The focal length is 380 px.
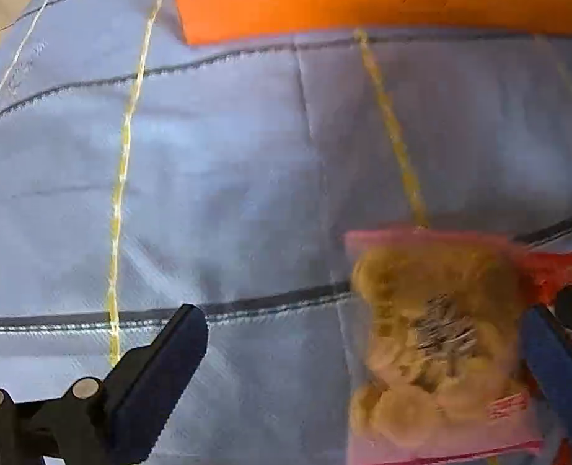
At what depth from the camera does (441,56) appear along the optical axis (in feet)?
0.57

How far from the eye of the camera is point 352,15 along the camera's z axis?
8.46 inches

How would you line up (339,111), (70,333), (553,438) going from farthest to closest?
(339,111) > (70,333) > (553,438)

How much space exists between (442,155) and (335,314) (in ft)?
0.27

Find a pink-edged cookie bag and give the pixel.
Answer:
[431, 352]

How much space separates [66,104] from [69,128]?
21 mm

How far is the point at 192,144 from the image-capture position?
16.2 centimetres

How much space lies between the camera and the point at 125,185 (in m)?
0.16

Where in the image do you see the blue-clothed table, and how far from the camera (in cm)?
(220, 166), 15.6 cm

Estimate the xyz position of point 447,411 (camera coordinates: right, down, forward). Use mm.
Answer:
(49, 59, 105)

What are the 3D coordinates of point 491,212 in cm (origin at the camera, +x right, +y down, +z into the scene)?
(8.2, -0.7, 13.8)

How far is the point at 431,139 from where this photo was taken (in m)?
0.15

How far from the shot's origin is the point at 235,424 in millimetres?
117

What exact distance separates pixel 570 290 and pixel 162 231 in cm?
15.2

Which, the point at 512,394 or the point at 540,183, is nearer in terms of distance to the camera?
the point at 512,394

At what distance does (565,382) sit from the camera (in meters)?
0.07

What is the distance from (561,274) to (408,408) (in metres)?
0.08

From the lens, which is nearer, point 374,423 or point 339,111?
point 374,423

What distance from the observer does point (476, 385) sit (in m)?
0.10
